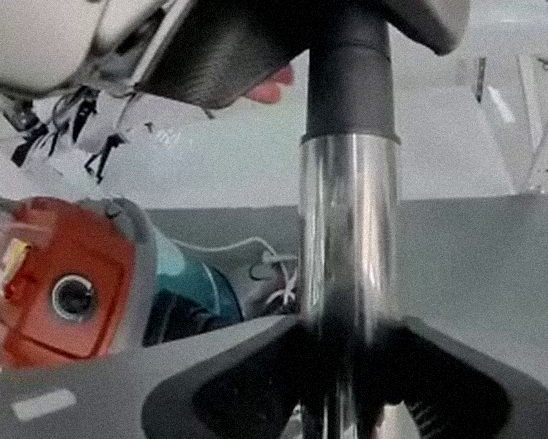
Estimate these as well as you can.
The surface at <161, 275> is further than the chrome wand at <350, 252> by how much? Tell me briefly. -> It's 28.4 centimetres farther away.
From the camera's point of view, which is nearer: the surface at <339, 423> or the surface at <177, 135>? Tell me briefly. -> The nearer one is the surface at <339, 423>.
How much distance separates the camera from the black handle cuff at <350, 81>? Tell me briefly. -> That's 8.3 centimetres.
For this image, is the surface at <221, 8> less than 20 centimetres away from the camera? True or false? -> True.
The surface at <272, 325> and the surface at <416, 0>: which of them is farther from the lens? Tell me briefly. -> I think the surface at <272, 325>.
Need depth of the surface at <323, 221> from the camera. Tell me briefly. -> It's about 9.0 centimetres away.
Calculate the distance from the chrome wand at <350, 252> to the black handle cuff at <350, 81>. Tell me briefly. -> The distance is about 5.8 centimetres.
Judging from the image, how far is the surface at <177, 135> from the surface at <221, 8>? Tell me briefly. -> Straight line: 159.9 centimetres.
